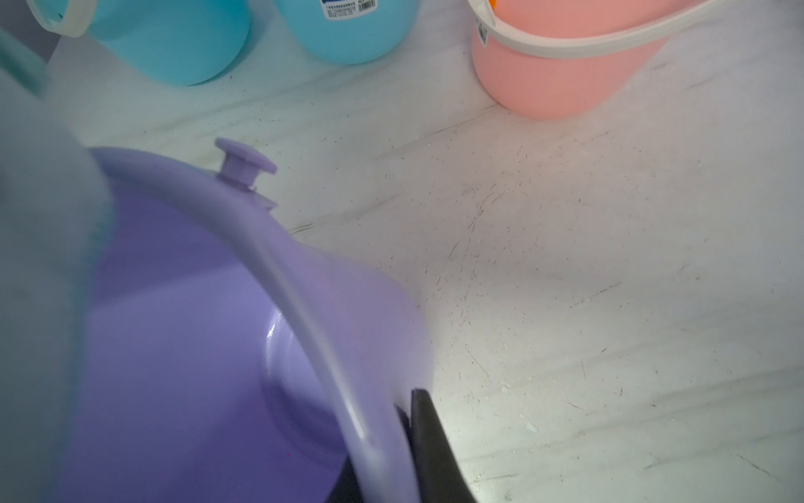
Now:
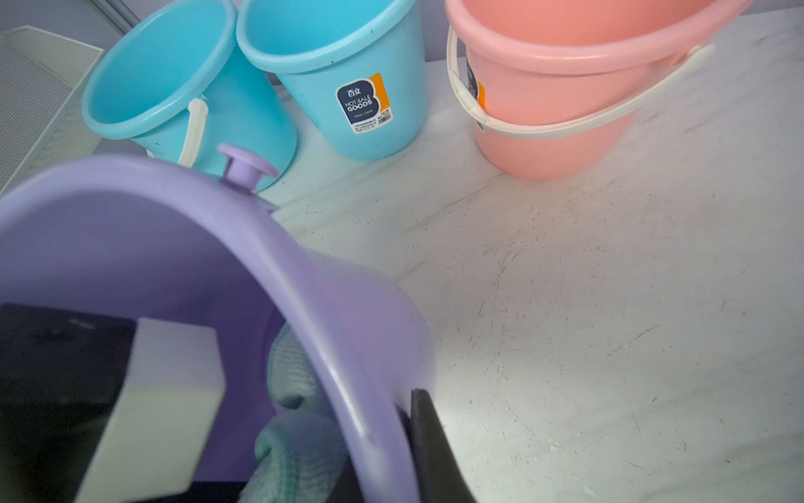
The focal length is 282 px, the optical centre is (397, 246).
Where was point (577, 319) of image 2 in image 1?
[547, 271]
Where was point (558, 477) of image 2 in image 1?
[505, 414]
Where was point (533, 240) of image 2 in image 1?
[516, 184]
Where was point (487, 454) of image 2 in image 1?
[441, 392]
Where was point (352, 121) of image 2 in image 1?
[325, 1]
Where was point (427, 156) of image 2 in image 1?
[412, 71]
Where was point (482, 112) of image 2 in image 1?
[490, 12]
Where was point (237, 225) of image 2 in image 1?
moved
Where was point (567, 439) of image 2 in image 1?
[519, 381]
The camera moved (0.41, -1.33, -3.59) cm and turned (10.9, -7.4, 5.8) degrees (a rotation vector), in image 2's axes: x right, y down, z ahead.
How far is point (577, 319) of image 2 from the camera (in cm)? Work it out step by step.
Match in image 1: (547, 271)
Lens distortion: small
With the camera's turn undone = (547, 271) rotated by (-10.9, 7.4, -5.8) degrees = (608, 312)
Parallax in x = 608 - 577 = 31 px
Pixels from centre = 608 - 397 = 211 px
Depth = (focal length * move right - pixels from centre * move ahead) / parallax = (282 * 0.41 - 211 * (-3.59)) / 31 = (115.62 - (-757.49)) / 31 = 873.11 / 31 = 28.2 cm
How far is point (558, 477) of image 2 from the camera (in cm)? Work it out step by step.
Match in image 1: (505, 414)
Lens distortion: small, but non-square pixels can throw off triangulation
Estimated depth ~ 24.8 cm
